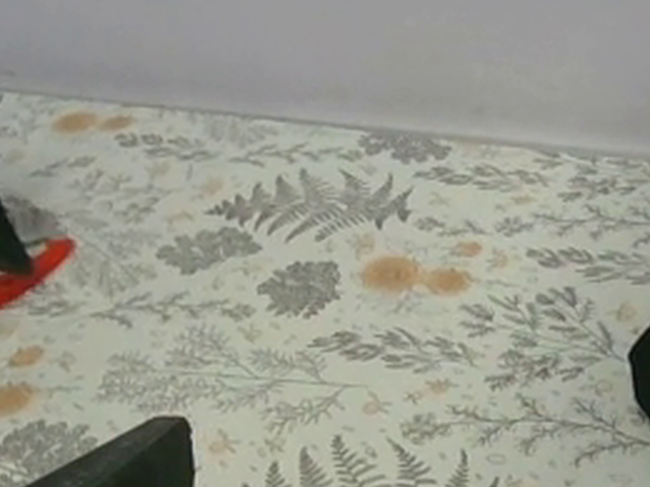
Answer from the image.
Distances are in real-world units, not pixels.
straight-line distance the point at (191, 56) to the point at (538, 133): 31.7 cm
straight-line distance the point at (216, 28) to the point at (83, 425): 40.7 cm
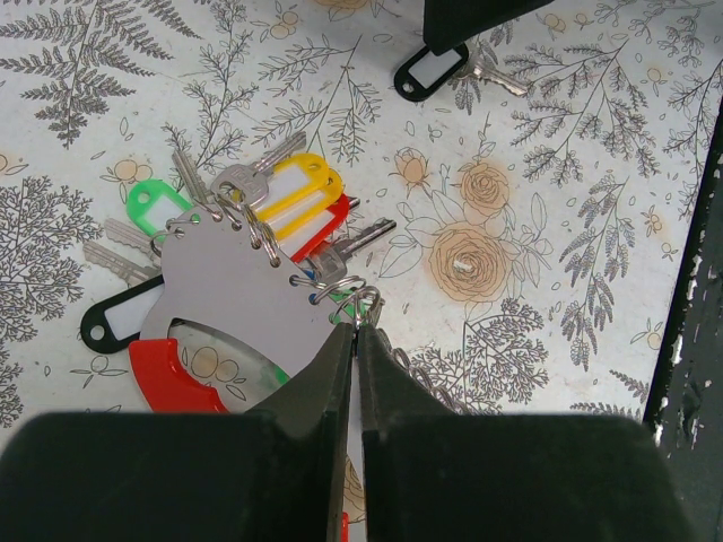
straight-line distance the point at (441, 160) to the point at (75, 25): 18.8 cm
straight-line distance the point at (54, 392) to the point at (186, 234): 8.3 cm
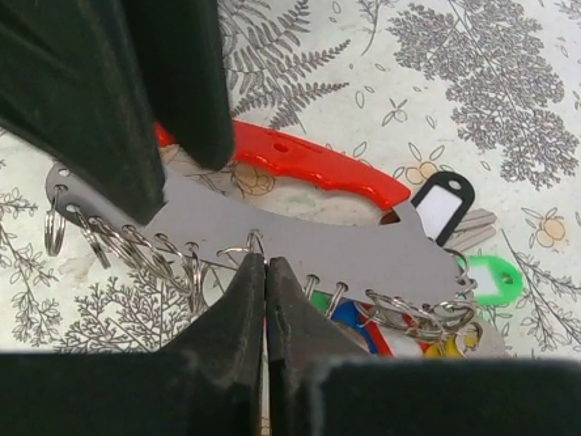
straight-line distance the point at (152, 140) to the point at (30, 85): 2.8 cm
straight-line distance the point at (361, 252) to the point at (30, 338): 12.5 cm
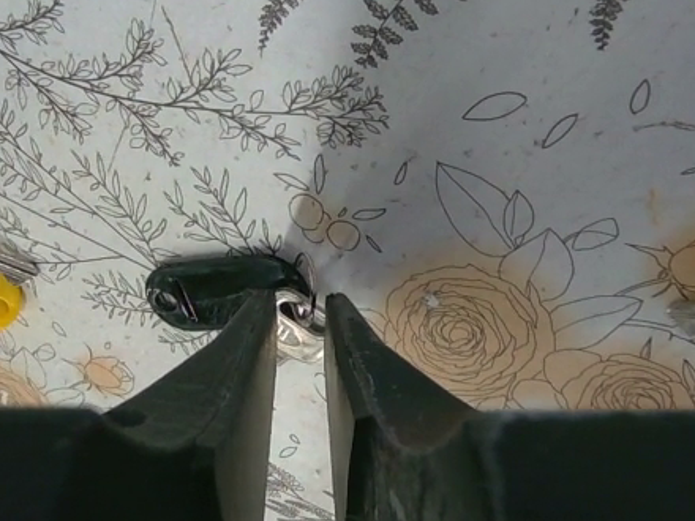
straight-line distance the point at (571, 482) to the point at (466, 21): 10.2 cm
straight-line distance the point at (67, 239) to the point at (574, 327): 13.6 cm
